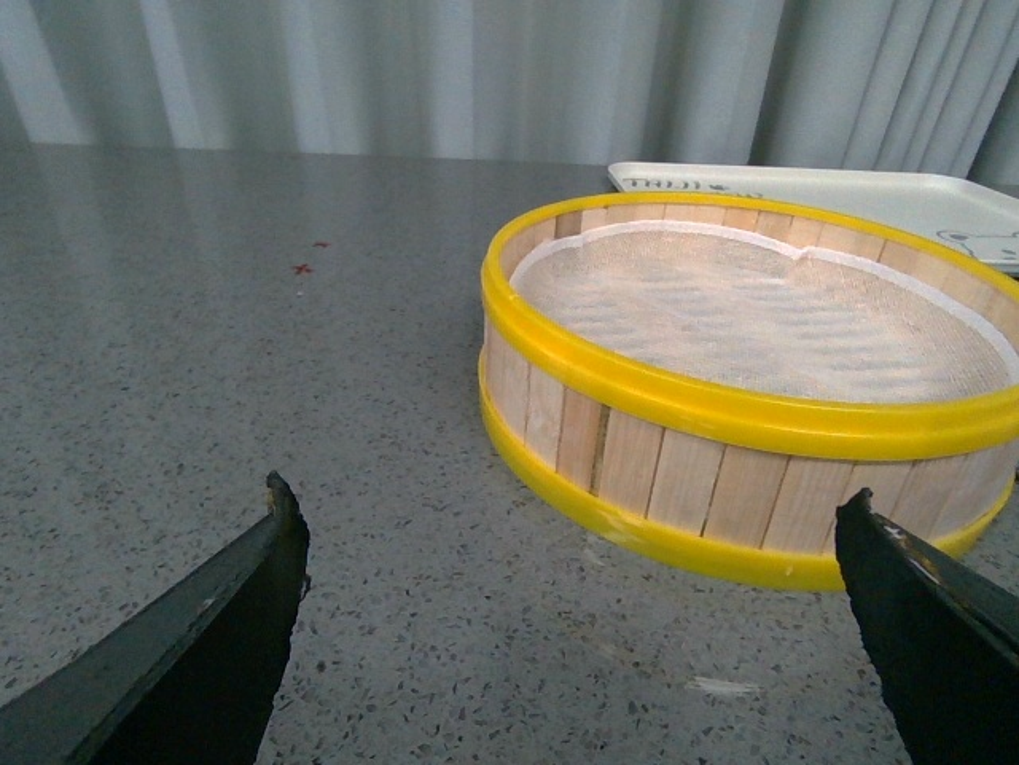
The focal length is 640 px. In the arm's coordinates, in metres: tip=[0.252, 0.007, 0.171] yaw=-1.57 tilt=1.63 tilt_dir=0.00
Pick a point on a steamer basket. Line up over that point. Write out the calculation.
Steamer basket: pixel (717, 478)
Where the gripper would land: below the image
Error right in the image ≈ 0.053 m
Error up in the image ≈ 0.073 m
Image right, in the arm's axes = (cos(yaw), sin(yaw)) = (cos(-1.57), sin(-1.57)) = (0.001, -1.000)
Image up, in the arm's axes = (-sin(yaw), cos(yaw)) = (1.000, 0.001)
Move = error right × image right + error up × image up = 0.053 × (0.001, -1.000) + 0.073 × (1.000, 0.001) = (0.073, -0.053) m
Target = tip + move = (0.252, 0.007) + (0.073, -0.053) = (0.325, -0.046) m
Length of the move = √(0.073² + (-0.053)²) = 0.090 m
Lined up to begin with (within 0.02 m)? 0.090 ≥ 0.02, so no
